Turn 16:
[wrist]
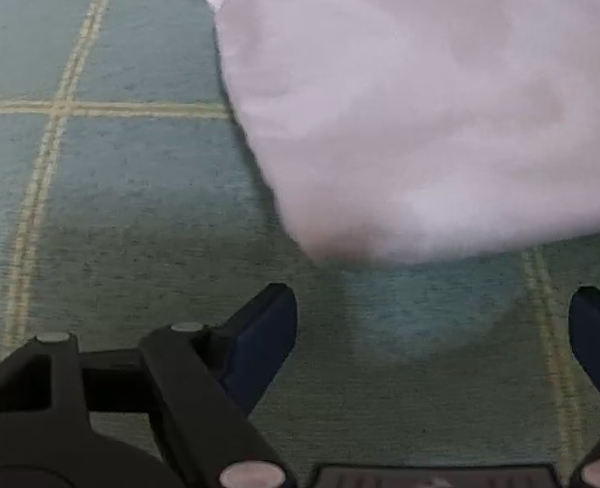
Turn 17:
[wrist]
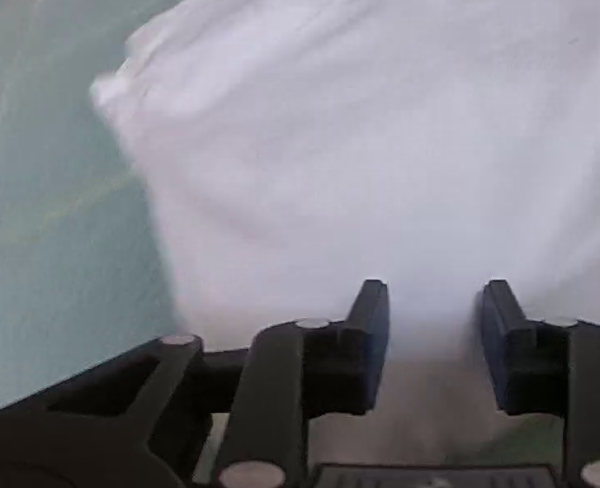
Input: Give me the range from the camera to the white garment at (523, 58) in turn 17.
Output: ~17 cm.
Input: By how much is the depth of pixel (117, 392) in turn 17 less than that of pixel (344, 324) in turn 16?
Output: 8 cm.
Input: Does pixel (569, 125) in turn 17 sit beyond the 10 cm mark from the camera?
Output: Yes.
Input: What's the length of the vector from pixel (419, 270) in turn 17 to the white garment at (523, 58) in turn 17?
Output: ~8 cm.
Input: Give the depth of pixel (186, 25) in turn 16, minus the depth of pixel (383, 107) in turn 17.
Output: 6 cm.
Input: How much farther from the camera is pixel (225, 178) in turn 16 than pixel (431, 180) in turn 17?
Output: 4 cm.
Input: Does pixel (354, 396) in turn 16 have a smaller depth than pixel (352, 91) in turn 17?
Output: Yes.
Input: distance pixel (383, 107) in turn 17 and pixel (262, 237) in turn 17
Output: ~5 cm.
